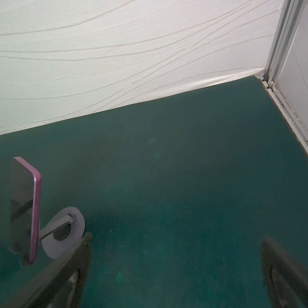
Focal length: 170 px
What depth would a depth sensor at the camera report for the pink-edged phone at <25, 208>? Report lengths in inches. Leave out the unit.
9.9
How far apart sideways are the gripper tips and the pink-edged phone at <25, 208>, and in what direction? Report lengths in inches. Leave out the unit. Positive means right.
-8.6
